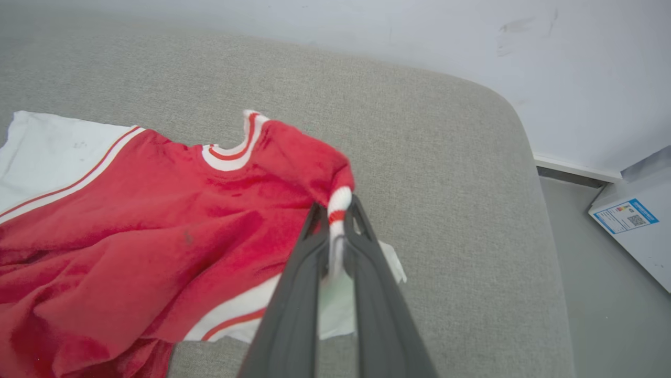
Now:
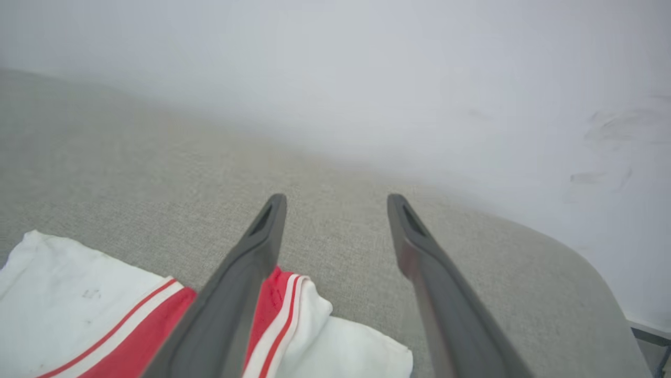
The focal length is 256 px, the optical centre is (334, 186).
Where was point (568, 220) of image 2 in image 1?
[504, 75]
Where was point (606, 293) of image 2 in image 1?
[507, 117]
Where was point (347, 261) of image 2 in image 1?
[278, 104]
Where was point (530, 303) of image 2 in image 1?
[432, 123]
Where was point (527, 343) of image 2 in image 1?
[422, 147]
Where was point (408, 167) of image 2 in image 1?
[353, 40]
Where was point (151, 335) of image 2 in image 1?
[130, 160]
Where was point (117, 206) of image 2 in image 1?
[81, 87]
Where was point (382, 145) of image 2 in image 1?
[325, 18]
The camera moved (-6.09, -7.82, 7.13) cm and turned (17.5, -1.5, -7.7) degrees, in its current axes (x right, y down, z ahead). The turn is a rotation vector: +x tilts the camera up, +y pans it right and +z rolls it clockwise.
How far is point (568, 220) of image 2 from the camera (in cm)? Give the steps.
In image 1: (504, 75)
Lens distortion: too large to triangulate
Estimated depth ≈ 45.0 cm
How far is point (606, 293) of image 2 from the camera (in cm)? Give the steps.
In image 1: (507, 117)
Lens distortion: too large to triangulate
Estimated depth ≈ 27.2 cm
